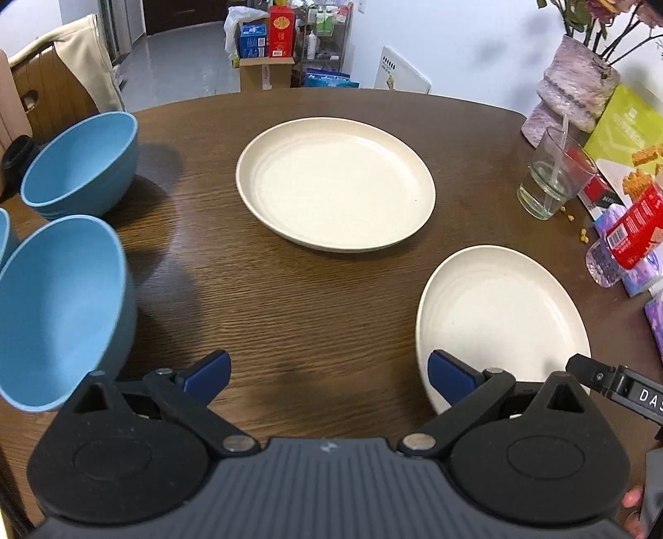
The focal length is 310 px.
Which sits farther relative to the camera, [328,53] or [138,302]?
[328,53]

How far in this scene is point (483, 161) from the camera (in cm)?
38.8

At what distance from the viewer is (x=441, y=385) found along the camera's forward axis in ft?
0.404

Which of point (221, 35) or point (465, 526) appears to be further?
point (221, 35)

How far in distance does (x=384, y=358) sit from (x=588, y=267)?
1.068 feet

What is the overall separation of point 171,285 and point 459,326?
0.242 m

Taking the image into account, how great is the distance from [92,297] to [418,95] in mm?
561

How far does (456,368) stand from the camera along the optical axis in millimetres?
113

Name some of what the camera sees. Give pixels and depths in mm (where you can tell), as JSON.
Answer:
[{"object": "blue bowl", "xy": [57, 311]}, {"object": "cream plate", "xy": [501, 324], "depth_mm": 252}, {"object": "tabletop", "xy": [289, 299], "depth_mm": 242}]

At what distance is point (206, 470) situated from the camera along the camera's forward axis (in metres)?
0.048

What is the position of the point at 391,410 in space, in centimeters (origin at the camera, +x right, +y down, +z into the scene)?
(4.2, 9.7, 20.7)

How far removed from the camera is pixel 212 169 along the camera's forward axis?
0.306m

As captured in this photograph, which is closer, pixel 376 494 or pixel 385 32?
pixel 376 494

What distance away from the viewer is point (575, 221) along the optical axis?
36.4 cm

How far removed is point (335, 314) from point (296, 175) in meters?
0.154

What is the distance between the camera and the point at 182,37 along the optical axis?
2530 mm

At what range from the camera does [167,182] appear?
29.1 centimetres

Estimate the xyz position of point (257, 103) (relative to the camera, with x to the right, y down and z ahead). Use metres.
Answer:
(-0.109, -0.248, 0.389)
